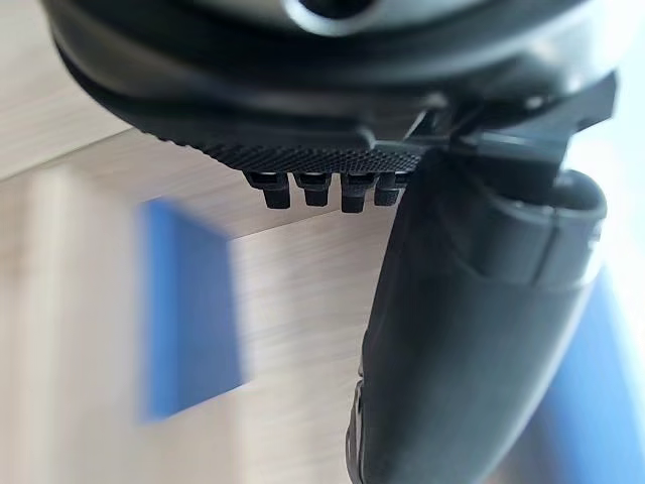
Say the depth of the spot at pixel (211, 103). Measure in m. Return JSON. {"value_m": 0.046}
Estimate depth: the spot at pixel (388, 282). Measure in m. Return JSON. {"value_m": 0.068}
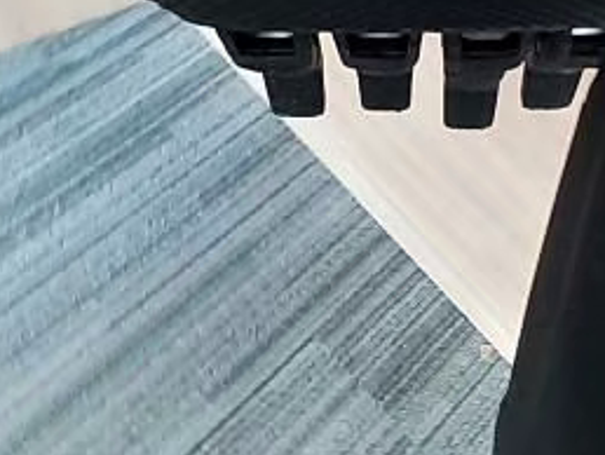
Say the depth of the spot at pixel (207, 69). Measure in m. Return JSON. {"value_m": 0.681}
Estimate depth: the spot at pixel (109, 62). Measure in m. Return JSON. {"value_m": 0.668}
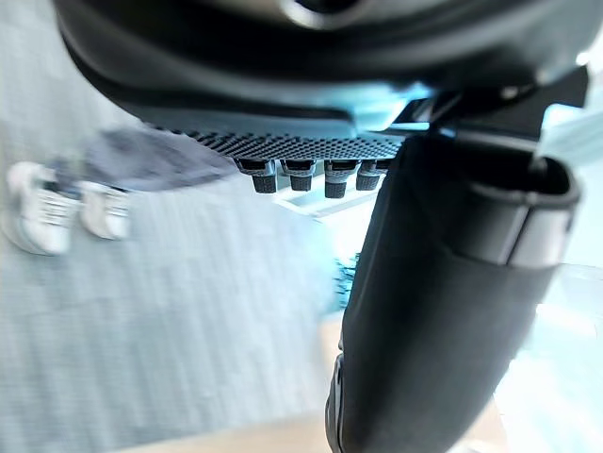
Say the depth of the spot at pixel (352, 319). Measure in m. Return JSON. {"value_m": 0.066}
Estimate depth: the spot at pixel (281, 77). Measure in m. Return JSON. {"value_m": 0.043}
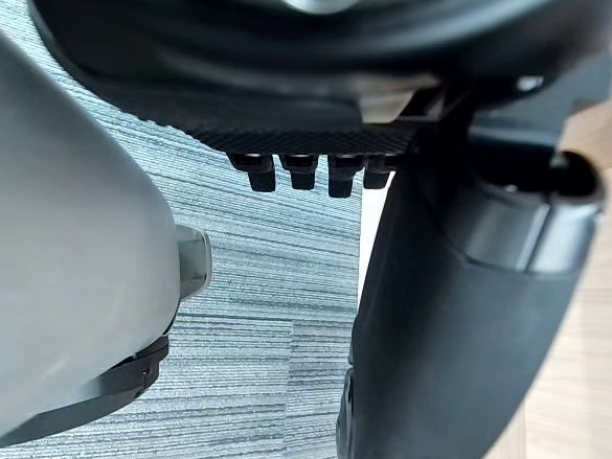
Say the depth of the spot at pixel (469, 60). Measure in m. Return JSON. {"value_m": 0.042}
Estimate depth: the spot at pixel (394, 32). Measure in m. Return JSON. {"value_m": 0.041}
